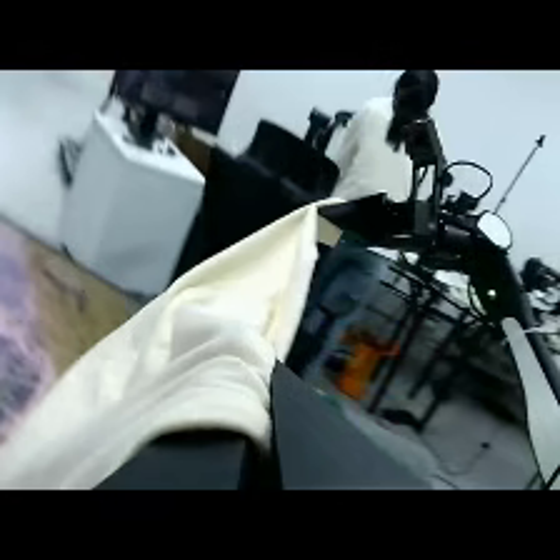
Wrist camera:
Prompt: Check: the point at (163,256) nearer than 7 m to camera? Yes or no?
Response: Yes.

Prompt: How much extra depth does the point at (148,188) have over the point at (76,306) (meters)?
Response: 1.37 m.

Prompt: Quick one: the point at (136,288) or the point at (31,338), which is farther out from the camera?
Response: The point at (136,288).

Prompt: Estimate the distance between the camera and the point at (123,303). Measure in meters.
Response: 1.38 m.

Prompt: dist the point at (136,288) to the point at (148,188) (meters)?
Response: 0.56 m.

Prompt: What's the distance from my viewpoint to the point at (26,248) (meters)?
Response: 1.38 m.

